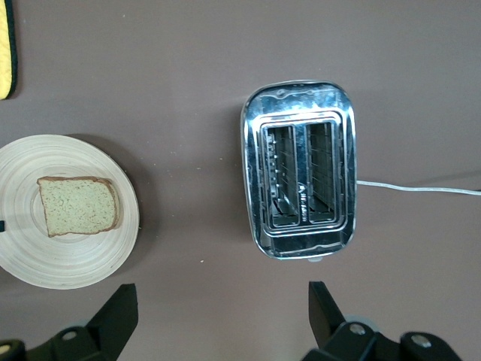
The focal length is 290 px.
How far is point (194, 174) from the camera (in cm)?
57.7
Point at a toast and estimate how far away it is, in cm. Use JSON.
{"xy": [79, 205], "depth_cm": 56.6}
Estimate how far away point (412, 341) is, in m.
0.095
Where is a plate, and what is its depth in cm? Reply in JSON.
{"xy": [83, 259], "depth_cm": 58.5}
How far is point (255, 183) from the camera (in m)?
0.399
